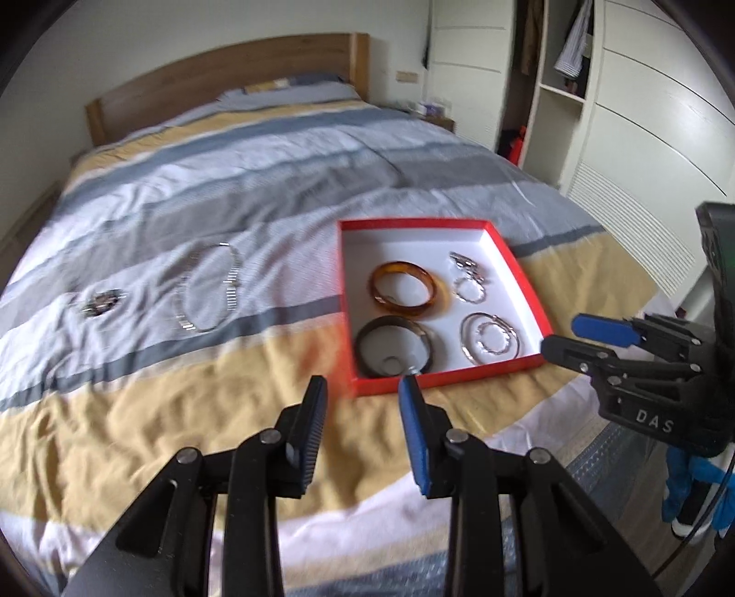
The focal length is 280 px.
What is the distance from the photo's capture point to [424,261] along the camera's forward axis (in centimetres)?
34.2

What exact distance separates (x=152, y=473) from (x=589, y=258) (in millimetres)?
632

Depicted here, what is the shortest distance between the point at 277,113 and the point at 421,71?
1265 millimetres

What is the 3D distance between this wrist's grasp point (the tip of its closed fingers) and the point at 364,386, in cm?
9.1

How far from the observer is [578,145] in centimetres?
81.9

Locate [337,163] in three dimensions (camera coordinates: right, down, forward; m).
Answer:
(-0.056, -0.310, 0.542)

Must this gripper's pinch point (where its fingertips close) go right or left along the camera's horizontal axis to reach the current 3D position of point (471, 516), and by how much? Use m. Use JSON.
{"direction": "right", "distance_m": 0.024}

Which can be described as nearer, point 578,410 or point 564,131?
point 578,410

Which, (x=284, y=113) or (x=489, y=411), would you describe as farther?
(x=284, y=113)

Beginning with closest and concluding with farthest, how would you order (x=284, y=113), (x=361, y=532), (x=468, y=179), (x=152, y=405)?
(x=361, y=532)
(x=152, y=405)
(x=468, y=179)
(x=284, y=113)

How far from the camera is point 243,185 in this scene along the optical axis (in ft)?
1.611

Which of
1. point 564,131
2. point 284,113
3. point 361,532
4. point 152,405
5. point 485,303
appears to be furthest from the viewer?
point 564,131

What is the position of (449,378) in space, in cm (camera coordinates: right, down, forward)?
(7.2, 5.8, 22.5)

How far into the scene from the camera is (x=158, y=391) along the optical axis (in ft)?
0.696

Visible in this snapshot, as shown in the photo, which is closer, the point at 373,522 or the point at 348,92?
the point at 373,522

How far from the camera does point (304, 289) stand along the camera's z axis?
12.20 inches

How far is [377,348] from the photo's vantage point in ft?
0.877

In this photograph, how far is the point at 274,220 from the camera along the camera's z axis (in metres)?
0.397

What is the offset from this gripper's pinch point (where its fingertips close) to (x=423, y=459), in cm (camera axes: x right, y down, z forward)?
(1.7, 0.8, -5.9)

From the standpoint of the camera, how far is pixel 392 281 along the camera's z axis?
0.320 m

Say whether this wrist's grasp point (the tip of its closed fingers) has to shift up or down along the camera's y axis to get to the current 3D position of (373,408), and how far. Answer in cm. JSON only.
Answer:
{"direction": "down", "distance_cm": 4.8}

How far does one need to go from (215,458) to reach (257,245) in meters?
0.334

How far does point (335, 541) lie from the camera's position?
0.139 m

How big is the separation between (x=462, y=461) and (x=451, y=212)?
40.3 centimetres

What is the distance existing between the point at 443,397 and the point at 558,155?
6.085 ft

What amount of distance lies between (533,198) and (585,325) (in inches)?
17.41

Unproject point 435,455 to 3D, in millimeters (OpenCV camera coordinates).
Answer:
(21, 42, 71)
